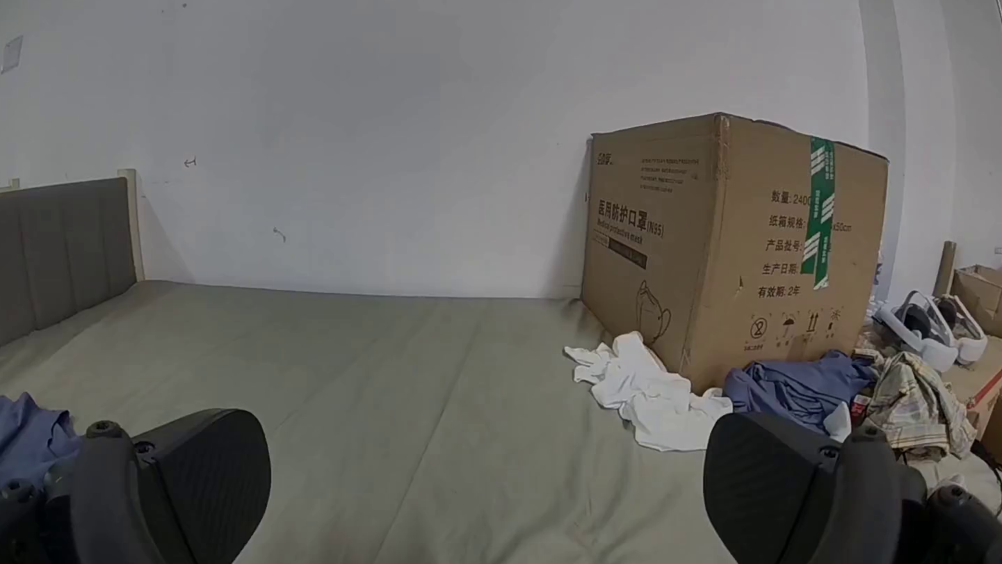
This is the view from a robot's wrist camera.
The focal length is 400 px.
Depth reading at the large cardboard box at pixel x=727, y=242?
21.7 inches
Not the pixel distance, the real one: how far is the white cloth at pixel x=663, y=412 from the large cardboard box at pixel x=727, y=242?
11.1 inches
